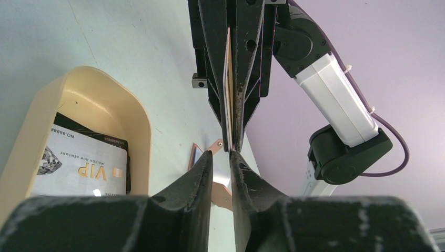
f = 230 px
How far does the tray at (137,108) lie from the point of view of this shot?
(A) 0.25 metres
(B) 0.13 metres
(A) 0.25 metres

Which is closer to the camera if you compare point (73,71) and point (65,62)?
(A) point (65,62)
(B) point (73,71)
(B) point (73,71)

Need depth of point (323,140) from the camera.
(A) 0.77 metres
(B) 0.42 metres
(B) 0.42 metres

